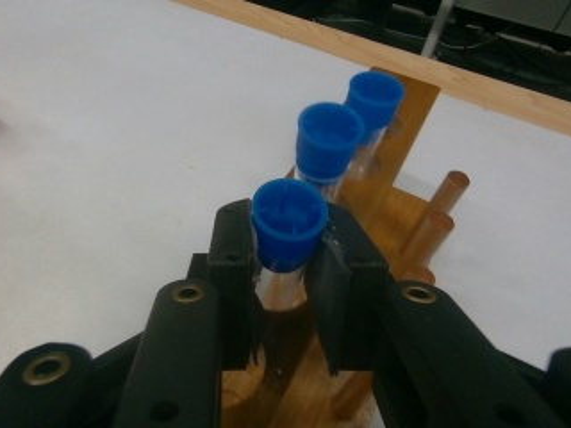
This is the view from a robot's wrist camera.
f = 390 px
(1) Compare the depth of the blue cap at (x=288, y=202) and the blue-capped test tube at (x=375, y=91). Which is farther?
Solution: The blue-capped test tube is deeper.
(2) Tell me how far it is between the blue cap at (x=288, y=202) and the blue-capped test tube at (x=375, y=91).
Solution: Just about 6 centimetres.
